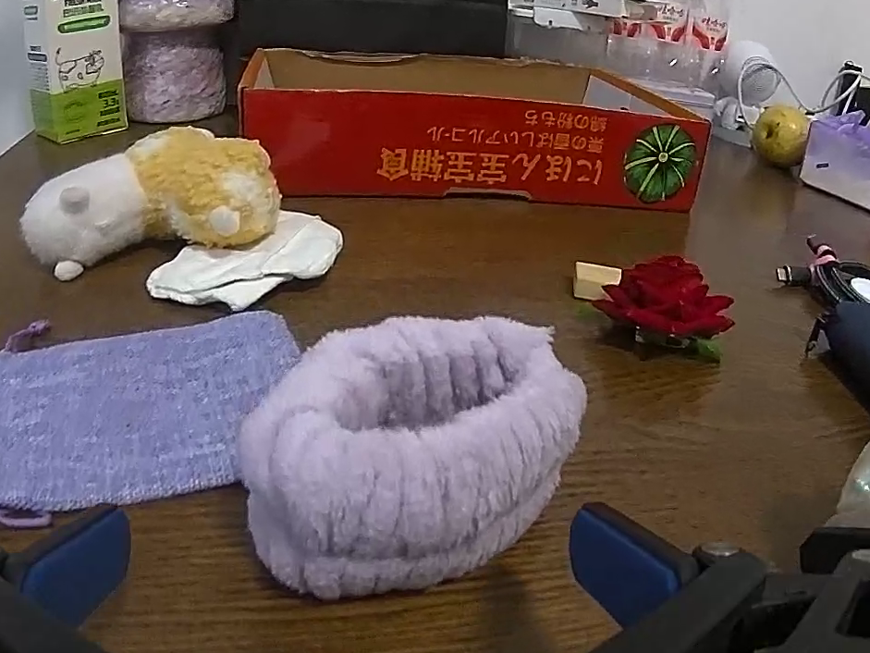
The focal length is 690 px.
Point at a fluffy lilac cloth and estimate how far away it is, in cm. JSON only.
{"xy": [412, 447], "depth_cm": 14.8}
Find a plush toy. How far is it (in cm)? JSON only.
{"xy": [197, 188], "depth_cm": 31.7}
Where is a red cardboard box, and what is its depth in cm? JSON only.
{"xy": [341, 125], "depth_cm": 41.2}
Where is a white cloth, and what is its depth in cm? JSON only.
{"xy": [300, 246], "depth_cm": 33.1}
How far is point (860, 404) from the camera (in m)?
0.253
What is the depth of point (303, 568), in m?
0.157
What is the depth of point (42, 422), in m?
0.218
